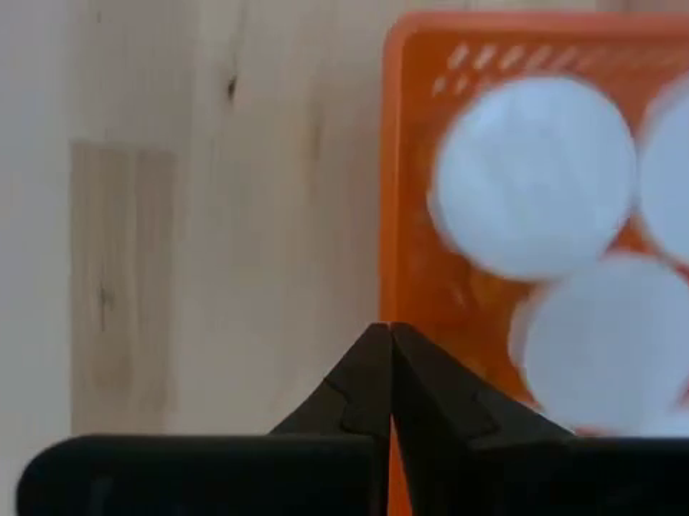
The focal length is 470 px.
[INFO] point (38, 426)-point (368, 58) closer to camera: point (368, 58)
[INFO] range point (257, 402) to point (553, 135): 150 mm
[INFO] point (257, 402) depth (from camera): 192 mm
